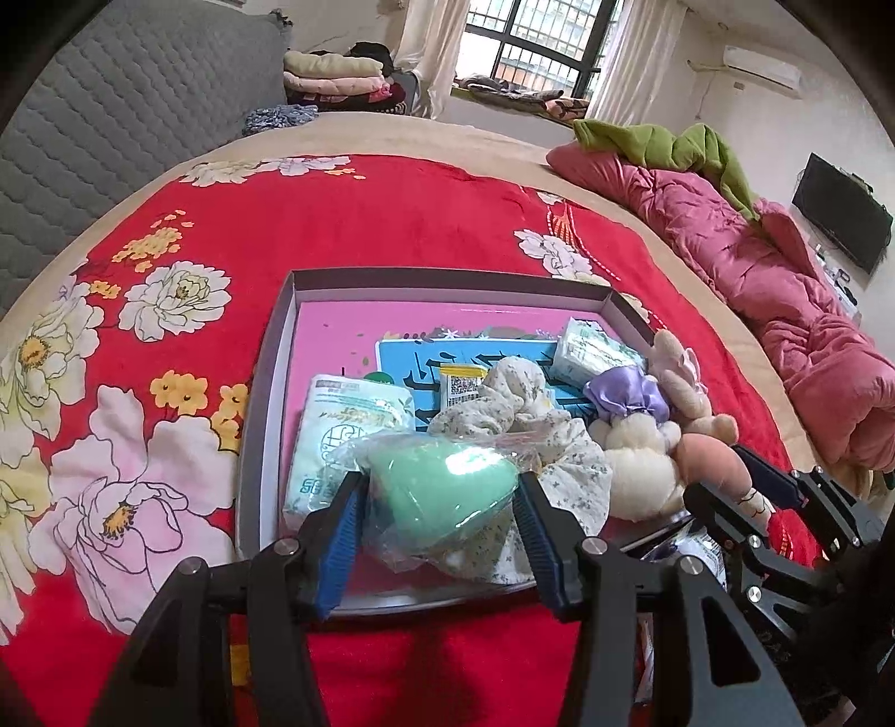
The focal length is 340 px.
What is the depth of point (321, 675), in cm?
9.5
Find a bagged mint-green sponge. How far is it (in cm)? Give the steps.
Position in the image: (439, 490)
Edge pixels: (376, 502), (517, 479)
Size in the image = sqrt((517 - 376)^2 + (502 - 479)^2) = 143 px
Physical size ≈ 4.8 cm
Depth = focal length * physical size / size in the image = 340 * 4.8 / 143 = 11.4 cm
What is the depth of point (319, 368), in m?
0.209
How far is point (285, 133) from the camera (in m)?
0.699
